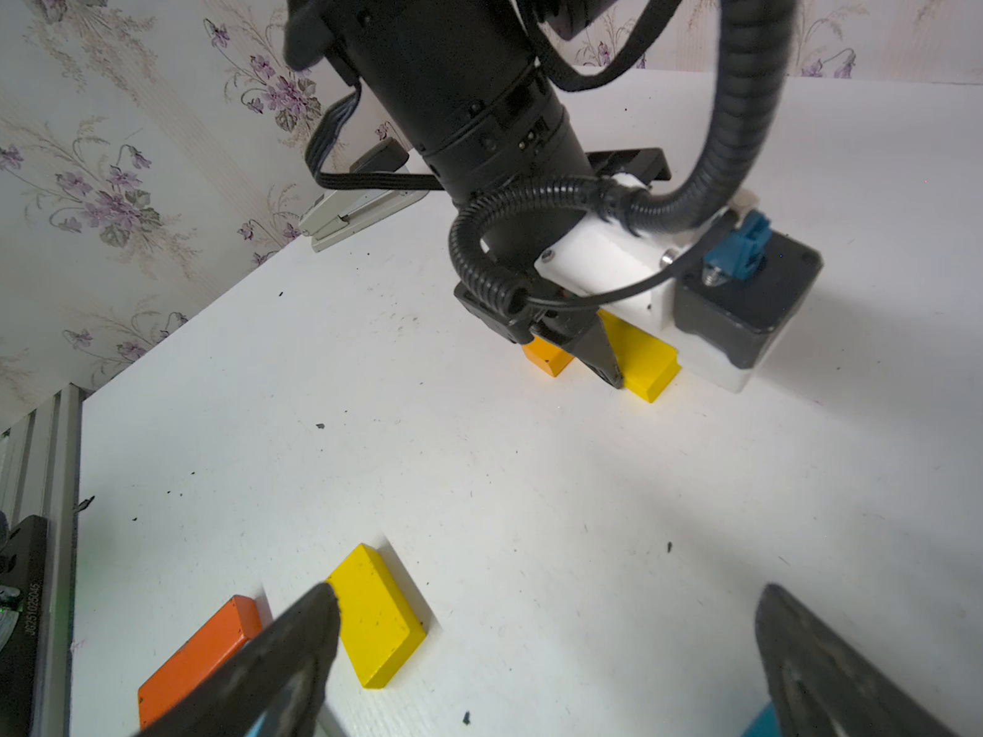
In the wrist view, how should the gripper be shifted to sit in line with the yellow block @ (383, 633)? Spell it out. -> Left: seventy-five millimetres; down: one hundred nine millimetres.
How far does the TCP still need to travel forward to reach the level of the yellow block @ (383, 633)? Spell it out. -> Sixty-four millimetres.
